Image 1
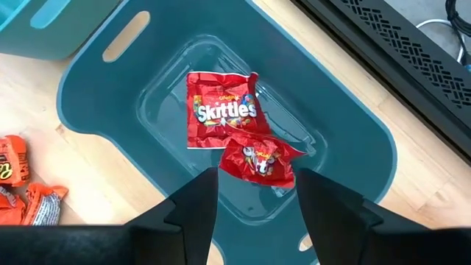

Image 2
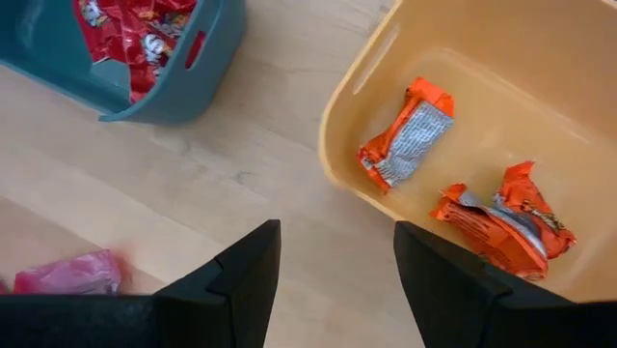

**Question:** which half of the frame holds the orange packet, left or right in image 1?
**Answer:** left

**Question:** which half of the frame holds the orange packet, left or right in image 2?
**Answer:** right

